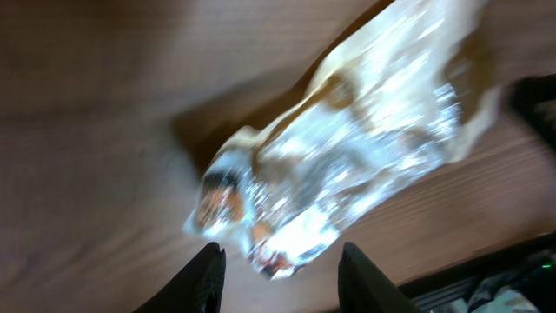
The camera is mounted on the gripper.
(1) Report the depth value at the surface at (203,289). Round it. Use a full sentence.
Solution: The surface at (203,289) appears at a camera distance of 7 cm.
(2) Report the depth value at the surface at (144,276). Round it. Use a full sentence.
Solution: The surface at (144,276) appears at a camera distance of 21 cm.
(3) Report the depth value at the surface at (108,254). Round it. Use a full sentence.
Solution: The surface at (108,254) appears at a camera distance of 18 cm.
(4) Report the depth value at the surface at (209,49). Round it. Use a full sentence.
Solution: The surface at (209,49) appears at a camera distance of 13 cm.
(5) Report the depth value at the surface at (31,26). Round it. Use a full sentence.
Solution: The surface at (31,26) appears at a camera distance of 11 cm.
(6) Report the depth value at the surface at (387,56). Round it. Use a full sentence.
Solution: The surface at (387,56) appears at a camera distance of 16 cm.
